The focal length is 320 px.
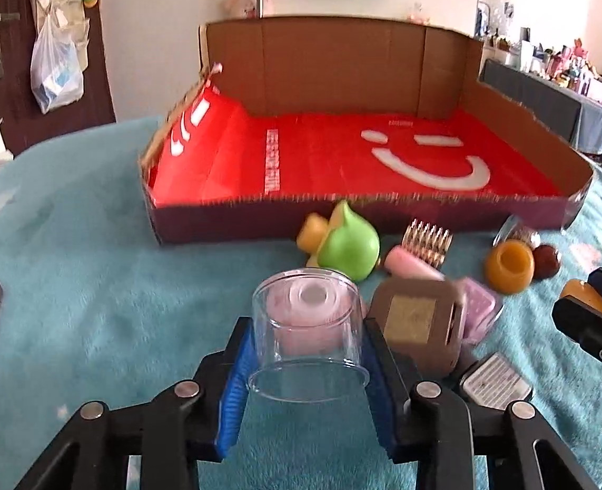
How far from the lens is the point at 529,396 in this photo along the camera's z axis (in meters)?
0.114

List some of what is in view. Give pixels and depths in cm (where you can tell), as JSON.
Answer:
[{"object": "blanket", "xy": [98, 251], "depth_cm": 21.4}, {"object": "empty red box", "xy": [335, 161], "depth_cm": 30.5}, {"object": "clear cup", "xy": [308, 335]}]

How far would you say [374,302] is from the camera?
159mm

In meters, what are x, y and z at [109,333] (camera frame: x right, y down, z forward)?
(-0.112, 0.051, 0.161)

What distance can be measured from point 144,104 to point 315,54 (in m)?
1.268

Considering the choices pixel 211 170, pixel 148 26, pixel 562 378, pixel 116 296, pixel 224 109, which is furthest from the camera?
pixel 148 26

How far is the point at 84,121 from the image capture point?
0.988 meters

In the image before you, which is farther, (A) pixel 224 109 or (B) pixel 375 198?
(A) pixel 224 109

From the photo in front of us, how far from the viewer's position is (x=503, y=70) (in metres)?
1.186

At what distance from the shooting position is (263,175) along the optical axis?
286 millimetres

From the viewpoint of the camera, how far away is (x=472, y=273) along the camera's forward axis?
0.200m

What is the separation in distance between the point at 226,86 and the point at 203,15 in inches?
42.06

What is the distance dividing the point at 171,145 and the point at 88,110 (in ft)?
3.858

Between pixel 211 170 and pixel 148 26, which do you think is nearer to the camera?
pixel 211 170

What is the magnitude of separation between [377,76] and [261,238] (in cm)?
30.1

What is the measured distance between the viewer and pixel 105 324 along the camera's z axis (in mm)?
165

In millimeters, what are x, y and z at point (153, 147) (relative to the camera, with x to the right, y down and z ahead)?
(-101, -66, 199)

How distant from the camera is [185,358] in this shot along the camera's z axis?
0.153 meters
